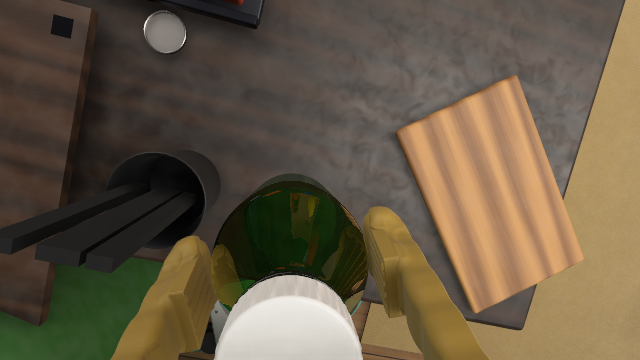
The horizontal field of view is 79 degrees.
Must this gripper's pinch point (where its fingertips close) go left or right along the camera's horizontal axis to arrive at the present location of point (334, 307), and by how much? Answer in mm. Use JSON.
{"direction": "right", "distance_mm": 17}

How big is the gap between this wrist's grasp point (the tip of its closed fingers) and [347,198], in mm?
412

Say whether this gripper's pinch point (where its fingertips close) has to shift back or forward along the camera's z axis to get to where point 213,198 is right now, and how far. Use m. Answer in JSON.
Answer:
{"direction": "forward", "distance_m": 0.339}

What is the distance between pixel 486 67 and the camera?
574 mm

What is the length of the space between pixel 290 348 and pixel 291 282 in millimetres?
16

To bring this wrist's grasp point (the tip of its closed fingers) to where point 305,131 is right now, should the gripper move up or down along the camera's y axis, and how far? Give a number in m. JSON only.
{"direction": "up", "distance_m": 0.105}

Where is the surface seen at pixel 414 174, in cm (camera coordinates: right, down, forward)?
(14.0, -0.8, 57.3)

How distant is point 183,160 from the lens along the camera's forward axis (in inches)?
17.12

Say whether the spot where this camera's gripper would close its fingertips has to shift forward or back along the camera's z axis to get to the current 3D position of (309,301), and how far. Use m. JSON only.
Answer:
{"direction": "back", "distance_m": 0.087}

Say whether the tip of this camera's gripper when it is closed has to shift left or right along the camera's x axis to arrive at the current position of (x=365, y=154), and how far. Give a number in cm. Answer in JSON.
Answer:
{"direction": "right", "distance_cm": 8.1}

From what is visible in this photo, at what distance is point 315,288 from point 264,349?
1.8 centimetres

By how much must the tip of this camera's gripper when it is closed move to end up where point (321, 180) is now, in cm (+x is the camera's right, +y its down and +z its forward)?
(1.6, -3.4, 40.1)

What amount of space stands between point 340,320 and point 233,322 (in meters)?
0.02

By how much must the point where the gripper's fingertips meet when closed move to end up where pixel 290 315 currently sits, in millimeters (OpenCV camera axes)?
(7, -4, -87)

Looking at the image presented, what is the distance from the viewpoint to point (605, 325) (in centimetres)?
164.1

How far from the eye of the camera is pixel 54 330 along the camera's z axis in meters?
0.54

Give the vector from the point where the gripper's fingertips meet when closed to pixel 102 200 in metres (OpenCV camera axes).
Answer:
(-0.190, -0.015, 0.188)

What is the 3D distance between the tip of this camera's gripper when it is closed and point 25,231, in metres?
0.20

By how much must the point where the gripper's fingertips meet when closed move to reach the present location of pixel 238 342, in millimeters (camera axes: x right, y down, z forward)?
(-5, 2, -88)

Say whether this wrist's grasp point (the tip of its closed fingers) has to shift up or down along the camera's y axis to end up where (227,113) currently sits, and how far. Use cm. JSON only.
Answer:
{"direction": "up", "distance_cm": 12.9}
